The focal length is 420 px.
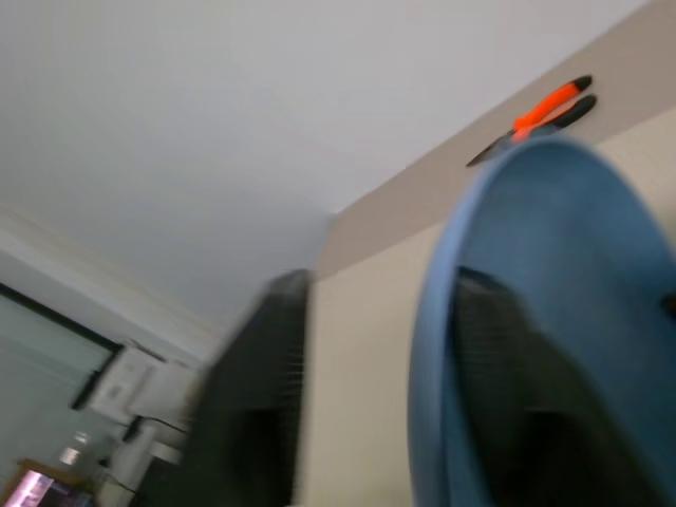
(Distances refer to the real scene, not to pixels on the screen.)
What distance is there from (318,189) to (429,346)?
2.509 ft

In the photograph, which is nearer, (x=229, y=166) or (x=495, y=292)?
(x=495, y=292)

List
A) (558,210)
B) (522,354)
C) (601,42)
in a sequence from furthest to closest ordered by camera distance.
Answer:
(601,42) → (558,210) → (522,354)

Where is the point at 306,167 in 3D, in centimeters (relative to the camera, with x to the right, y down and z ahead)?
(-4.9, -16.3, 79.6)

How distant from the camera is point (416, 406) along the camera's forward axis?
80mm

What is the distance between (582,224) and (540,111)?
1.125 feet

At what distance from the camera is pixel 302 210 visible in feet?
2.917

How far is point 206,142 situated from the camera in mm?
815

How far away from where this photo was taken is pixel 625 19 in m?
0.429

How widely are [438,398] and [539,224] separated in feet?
0.311

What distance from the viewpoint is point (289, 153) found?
781mm

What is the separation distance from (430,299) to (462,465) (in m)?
0.031

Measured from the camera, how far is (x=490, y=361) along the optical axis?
0.067 metres

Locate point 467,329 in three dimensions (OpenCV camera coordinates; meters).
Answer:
(0.023, 0.013, 0.072)

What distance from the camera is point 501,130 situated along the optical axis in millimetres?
508

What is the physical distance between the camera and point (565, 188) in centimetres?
15.6

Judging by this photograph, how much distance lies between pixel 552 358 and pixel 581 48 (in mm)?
528

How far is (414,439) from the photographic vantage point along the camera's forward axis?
79 mm

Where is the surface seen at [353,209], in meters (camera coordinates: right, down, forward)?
(0.041, -0.085, 0.823)

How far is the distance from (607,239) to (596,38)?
0.407 m

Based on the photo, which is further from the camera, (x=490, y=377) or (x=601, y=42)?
(x=601, y=42)

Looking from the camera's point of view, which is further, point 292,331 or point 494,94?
point 494,94

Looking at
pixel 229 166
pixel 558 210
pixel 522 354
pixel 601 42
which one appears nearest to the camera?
pixel 522 354
